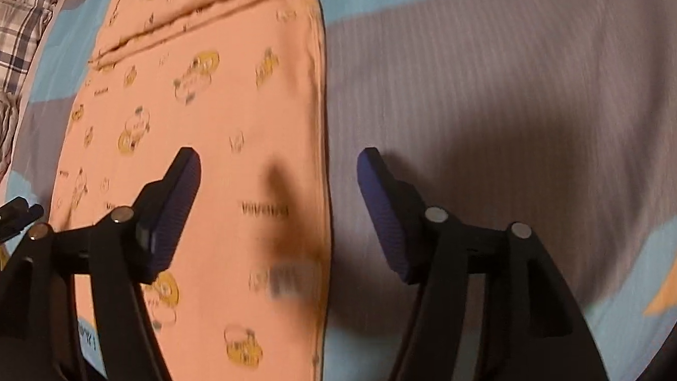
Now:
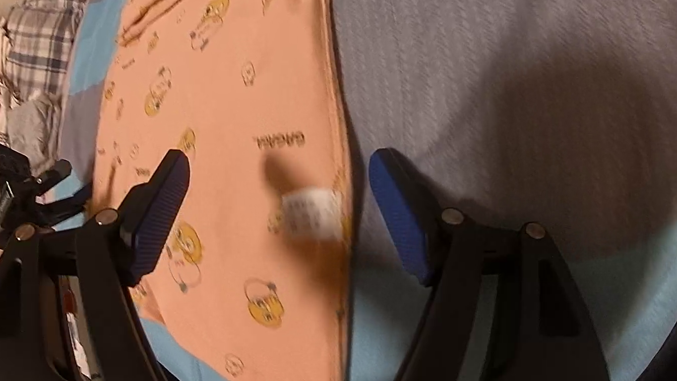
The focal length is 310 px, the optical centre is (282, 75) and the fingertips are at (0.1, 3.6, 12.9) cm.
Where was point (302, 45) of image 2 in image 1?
[295, 129]
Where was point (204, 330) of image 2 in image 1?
[177, 365]
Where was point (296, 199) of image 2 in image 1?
[278, 263]
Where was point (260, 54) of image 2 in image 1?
[251, 126]
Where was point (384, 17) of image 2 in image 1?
[374, 116]
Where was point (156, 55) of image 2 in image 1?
[133, 91]
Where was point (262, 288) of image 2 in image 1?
[241, 333]
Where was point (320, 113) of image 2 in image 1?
[308, 193]
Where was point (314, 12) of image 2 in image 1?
[311, 101]
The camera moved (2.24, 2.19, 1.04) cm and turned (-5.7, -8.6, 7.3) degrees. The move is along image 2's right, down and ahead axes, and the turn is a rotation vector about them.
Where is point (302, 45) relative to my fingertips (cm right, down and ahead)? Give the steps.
Same point in image 1: (295, 129)
Lens distortion: small
Corrected for the turn = (295, 129) rotated by (5.7, 8.6, -7.3) degrees = (347, 93)
Shift in y = 93 - 45 = 48 px
Pixels from centre = 93 - 75 = 18 px
Depth = (focal length * move down - pixels from centre * move ahead) / shift = (310 * 2.19 - 18 * 1.04) / 48 = (678.9 - 18.72) / 48 = 660.18 / 48 = 13.8 cm
Right of the camera = (x - centre x) * depth / focal length = (302 - 282) * 13.8 / 310 = 0.9 cm
Down from the camera = (y - centre y) * depth / focal length = (45 - 75) * 13.8 / 310 = -1.3 cm
From the fingertips = (right, down, depth) - fingertips = (0.9, -1.3, 13.8) - (0.1, 3.6, 12.9) = (0.8, -4.9, 0.9) cm
Would closing now pinch that exact spot? no
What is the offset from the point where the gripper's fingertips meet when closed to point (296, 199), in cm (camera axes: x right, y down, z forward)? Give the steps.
Same point in image 1: (278, 263)
Lens distortion: large, but it has little effect on this depth
Corrected for the turn = (278, 263) rotated by (5.7, 8.6, -7.3) degrees = (345, 222)
Shift in x = 345 - 296 = 49 px
Pixels from centre = 345 - 282 = 63 px
Depth = (focal length * move right - pixels from centre * move ahead) / shift = (310 * 2.24 - 63 * 1.04) / 49 = (694.4 - 65.52) / 49 = 628.88 / 49 = 12.8 cm
Right of the camera ≈ 0.6 cm
Down from the camera ≈ 5.4 cm
From the fingertips = (right, down, depth) - fingertips = (0.6, 5.4, 12.8) - (0.1, 3.6, 12.9) = (0.5, 1.8, -0.1) cm
Would closing now pinch that exact spot? maybe
